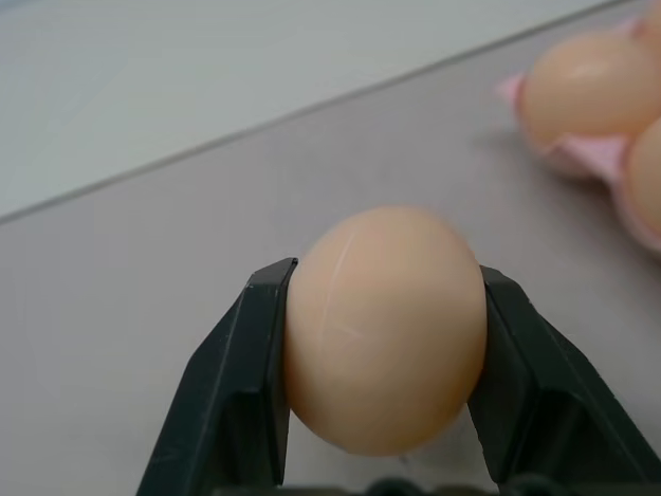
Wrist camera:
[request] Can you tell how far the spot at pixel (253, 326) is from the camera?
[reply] 0.069m
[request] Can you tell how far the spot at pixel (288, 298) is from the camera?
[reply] 0.076m
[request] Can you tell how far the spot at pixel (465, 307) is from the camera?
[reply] 0.071m
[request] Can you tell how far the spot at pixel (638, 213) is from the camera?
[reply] 0.105m
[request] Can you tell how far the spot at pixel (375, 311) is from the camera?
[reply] 0.067m
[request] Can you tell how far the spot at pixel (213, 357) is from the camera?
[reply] 0.065m
